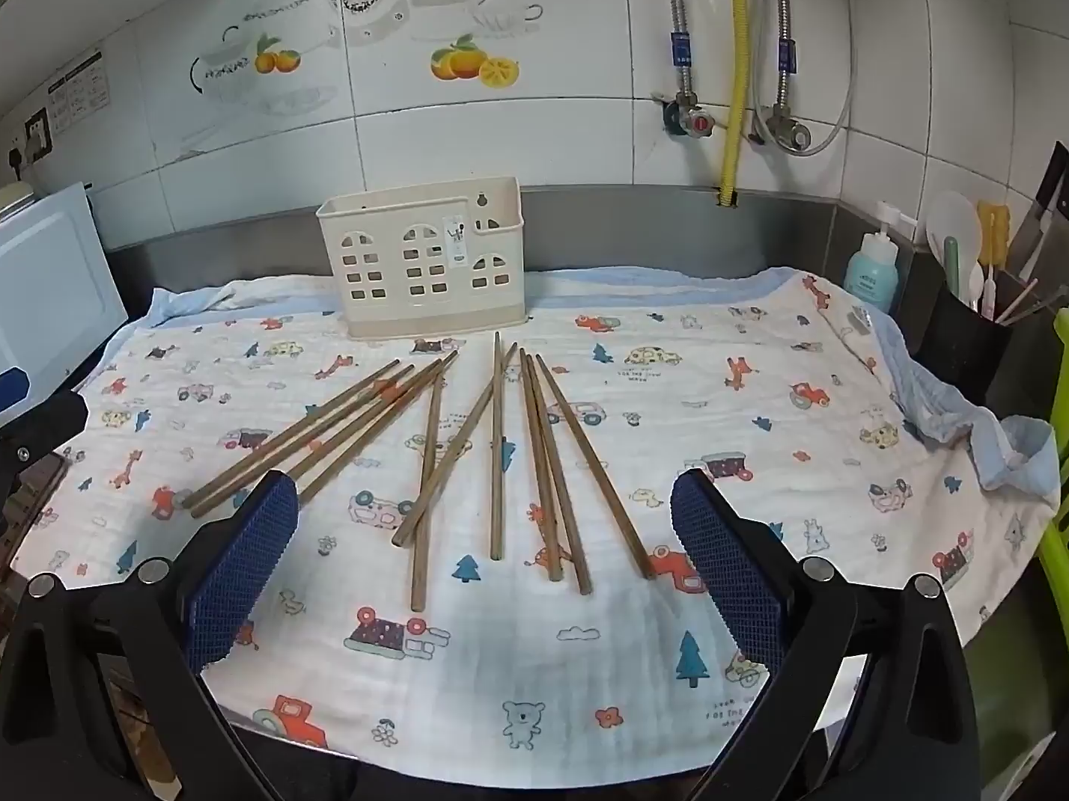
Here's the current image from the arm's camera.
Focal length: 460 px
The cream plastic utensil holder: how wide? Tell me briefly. Best guess: 188 millimetres.
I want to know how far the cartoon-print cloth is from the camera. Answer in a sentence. It's roughly 187 millimetres from the lens.
